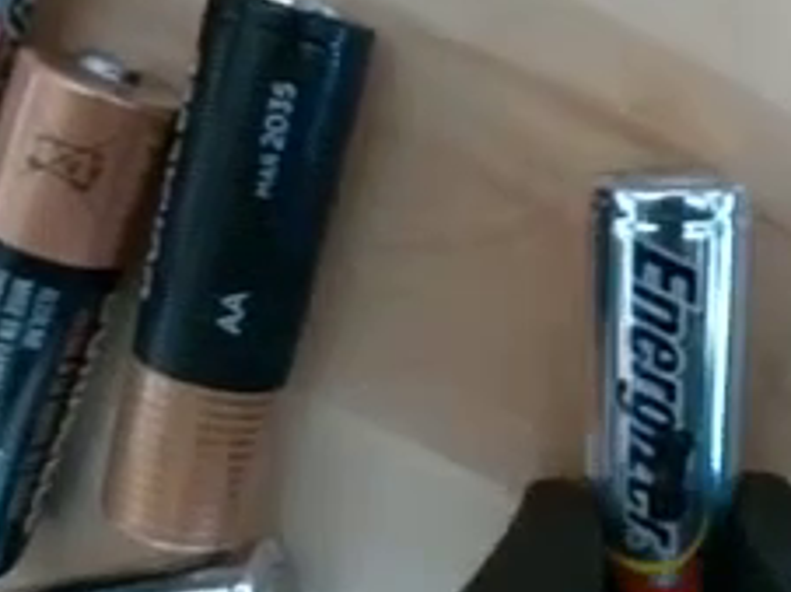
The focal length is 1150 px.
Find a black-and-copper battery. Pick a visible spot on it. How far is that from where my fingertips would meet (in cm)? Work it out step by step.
Where the fingertips would meet: at (631, 544), depth ≈ 10.9 cm
Black-and-copper battery: at (271, 113), depth ≈ 8.9 cm
Ahead = object depth − fingertip depth = 8.9 − 10.9 = -2.0 cm
Right of the fingertips ≈ -3.0 cm
Down from the fingertips ≈ -3.7 cm
Total distance = √(ahead² + right² + down²) = √((-2.0)² + (-3.0)² + (-3.7)²) = 5.2 cm
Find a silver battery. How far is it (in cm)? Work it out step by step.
Position in the image: (666, 215)
Opposite edges: (601, 396), (741, 398)
Span in pixels = √((741 − 601)² + (398 − 396)²) = 140 px
Real span ≈ 1.2 cm
Depth = focal length × real span ÷ span in pixels = 1150 × 1.2 ÷ 140 = 9.9 cm
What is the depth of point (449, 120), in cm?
10.1
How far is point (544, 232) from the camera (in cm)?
10.4
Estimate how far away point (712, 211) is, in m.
0.093
